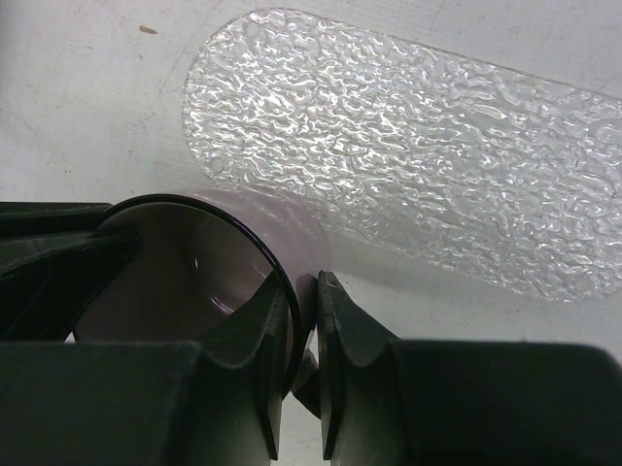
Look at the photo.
Can you tell me which is farther away, the point at (571, 75) or the point at (99, 125)?

the point at (99, 125)

For this photo, is the point at (213, 311) or the point at (262, 181) closer to the camera?

the point at (213, 311)

I want to know how far the point at (537, 248) is from the camera.

~219mm

Taking depth into account, what's the distance between the point at (212, 93) and the point at (99, 125)?

~82mm

What's the depth of the point at (528, 302) in this frame?

~224mm

